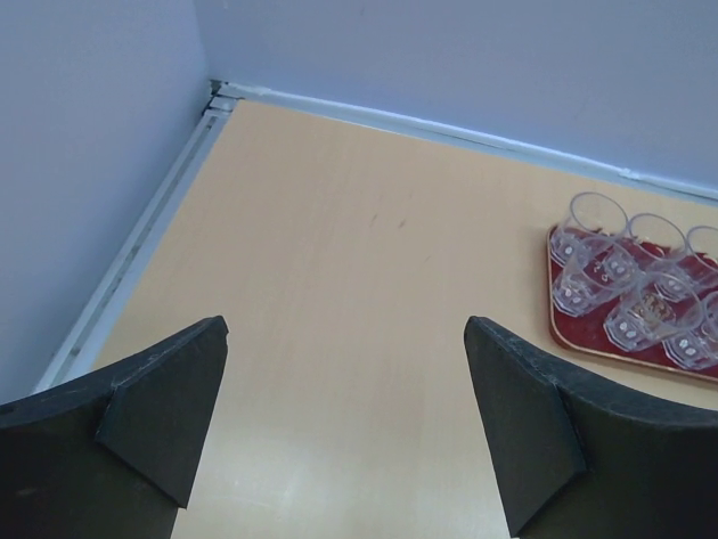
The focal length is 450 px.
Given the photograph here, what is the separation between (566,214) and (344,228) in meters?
0.244

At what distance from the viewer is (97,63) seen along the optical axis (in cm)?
41.5

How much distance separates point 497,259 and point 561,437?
0.450 metres

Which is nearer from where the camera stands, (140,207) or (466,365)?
(466,365)

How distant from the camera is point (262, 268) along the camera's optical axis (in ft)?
1.539

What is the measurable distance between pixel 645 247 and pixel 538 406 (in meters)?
0.509

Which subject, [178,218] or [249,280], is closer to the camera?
[249,280]

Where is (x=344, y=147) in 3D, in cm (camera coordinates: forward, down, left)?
(58.7, -15.9, 1.9)

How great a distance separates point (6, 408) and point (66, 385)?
0.040 ft

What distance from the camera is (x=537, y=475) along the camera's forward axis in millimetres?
91

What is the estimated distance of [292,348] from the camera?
0.424 m

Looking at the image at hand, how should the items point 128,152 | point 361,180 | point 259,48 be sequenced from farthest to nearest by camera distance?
point 259,48 > point 361,180 > point 128,152

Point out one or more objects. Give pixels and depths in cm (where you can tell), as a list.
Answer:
- glasses [596,269]
- tray [611,354]: 44.7 cm

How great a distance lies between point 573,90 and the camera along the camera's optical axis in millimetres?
562

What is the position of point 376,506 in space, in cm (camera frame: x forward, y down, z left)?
(35.7, 19.3, -1.4)

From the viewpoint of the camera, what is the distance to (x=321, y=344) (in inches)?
16.89

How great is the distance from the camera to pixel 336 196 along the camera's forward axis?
53.6 centimetres

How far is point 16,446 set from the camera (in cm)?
6.0
